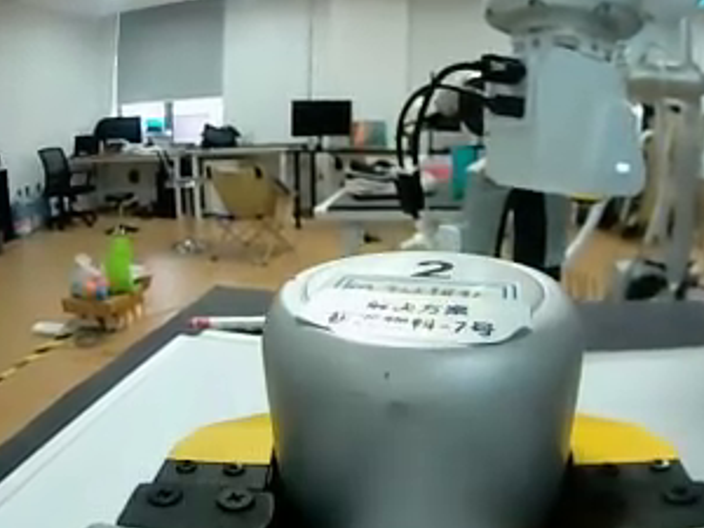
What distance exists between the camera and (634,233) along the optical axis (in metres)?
3.81

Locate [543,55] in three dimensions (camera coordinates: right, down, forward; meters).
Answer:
(0.095, -0.105, 0.222)

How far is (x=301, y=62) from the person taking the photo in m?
4.87

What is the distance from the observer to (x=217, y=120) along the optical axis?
201.71 inches

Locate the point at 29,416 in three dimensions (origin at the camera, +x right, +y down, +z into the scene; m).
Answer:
(-1.264, 0.615, 1.565)

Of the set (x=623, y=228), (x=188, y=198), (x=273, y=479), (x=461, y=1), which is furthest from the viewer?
(x=188, y=198)

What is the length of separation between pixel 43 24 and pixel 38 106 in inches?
34.94

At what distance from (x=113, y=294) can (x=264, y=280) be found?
42.82 inches

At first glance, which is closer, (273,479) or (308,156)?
(273,479)

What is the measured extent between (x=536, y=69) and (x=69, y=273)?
3.76 m

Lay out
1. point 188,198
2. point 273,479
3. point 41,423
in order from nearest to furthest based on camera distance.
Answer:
point 273,479 < point 41,423 < point 188,198

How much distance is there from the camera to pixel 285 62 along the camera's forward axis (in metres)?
4.90

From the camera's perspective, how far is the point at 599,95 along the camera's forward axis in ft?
0.72

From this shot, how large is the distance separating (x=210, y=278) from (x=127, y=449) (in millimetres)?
3058

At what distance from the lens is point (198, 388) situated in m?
0.41

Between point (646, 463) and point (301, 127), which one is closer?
point (646, 463)

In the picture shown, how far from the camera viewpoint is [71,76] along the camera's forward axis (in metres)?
4.70

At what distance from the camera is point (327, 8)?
15.308ft

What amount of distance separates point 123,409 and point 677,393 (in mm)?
462

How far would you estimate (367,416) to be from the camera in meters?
0.07

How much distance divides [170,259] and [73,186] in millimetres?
2258

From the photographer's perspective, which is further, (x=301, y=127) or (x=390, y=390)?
(x=301, y=127)

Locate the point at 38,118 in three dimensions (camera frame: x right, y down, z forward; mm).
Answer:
(-3429, -1399, 4400)
